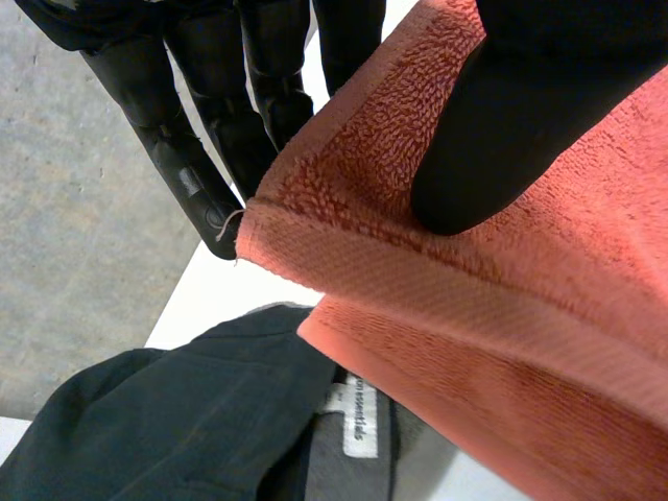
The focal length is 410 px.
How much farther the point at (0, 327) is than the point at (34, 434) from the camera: 8 inches.
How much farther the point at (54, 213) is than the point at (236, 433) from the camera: 11 inches.
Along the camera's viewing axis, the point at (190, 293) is 21 inches out.
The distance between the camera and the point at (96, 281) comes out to 21 inches.
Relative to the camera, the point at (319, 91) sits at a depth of 21 inches.
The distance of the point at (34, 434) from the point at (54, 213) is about 12 inches.
